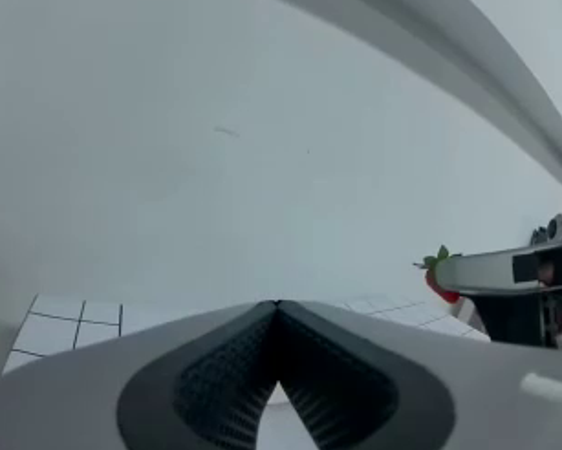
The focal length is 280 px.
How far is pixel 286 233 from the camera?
577mm

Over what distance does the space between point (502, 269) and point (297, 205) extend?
0.426 metres

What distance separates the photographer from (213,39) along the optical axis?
1.313 ft

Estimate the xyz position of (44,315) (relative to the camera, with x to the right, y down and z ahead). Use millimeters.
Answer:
(-299, 128, 292)

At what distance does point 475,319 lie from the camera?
0.940 m

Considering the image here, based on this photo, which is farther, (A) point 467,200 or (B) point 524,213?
(B) point 524,213

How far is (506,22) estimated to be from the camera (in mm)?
485

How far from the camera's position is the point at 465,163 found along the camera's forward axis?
0.768m

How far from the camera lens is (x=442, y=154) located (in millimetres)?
706

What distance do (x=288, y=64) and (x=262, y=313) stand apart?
1.617 feet

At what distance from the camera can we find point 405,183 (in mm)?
676

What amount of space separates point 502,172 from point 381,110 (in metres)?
0.713

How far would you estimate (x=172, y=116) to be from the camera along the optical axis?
0.421 m

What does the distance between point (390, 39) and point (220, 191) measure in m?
0.529

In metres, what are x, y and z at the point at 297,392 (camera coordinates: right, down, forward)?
(0.006, 0.067, 0.104)

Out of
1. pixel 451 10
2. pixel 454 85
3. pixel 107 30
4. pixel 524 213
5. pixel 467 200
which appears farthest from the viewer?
pixel 524 213

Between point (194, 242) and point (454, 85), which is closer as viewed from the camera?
point (194, 242)

